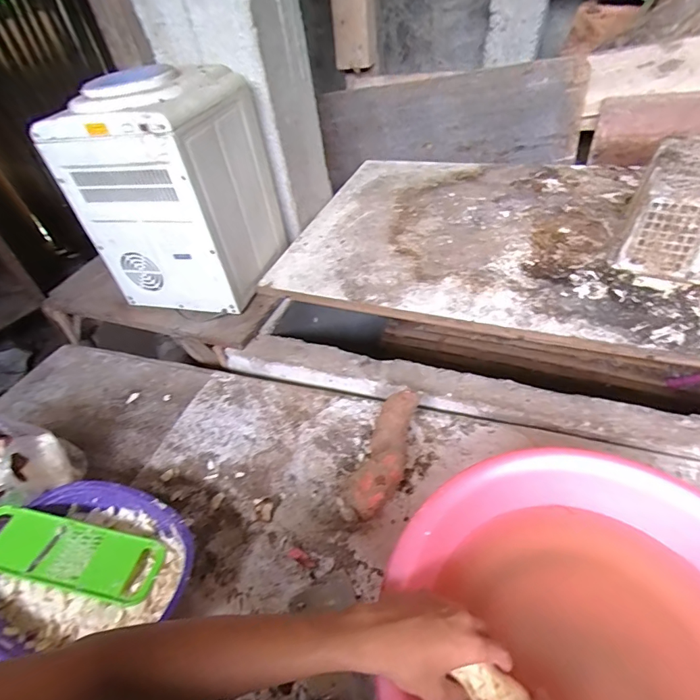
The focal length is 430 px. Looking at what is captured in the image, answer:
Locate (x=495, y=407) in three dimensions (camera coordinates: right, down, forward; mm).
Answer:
(243, 95, 713)

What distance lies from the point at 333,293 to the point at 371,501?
1.623ft

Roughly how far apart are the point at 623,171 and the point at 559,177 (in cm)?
17.2

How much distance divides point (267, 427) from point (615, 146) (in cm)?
124.0

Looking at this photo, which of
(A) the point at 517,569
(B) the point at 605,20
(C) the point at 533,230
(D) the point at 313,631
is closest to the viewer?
(D) the point at 313,631

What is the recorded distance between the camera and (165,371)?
0.897 meters

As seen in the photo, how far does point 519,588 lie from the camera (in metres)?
0.505

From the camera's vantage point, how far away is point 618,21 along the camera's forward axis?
1812mm

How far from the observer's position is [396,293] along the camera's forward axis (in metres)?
0.915

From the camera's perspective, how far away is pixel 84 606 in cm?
53.5

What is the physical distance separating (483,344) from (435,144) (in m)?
0.698

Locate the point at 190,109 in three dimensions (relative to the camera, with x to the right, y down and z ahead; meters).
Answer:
(-0.279, -0.419, 0.745)

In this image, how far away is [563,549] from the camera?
50.7 cm

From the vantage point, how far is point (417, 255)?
1012 mm

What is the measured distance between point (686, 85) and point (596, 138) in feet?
0.708

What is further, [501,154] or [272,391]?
[501,154]

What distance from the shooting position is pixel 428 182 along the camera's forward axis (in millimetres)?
1298

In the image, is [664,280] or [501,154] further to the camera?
[501,154]

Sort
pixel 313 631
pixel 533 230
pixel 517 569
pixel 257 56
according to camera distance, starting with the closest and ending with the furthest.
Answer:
pixel 313 631, pixel 517 569, pixel 257 56, pixel 533 230

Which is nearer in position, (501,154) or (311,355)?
(311,355)

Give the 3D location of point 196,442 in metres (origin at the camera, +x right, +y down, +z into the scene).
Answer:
(-0.268, 0.163, 0.749)

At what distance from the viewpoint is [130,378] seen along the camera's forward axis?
0.893m

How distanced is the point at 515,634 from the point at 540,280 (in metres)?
0.660
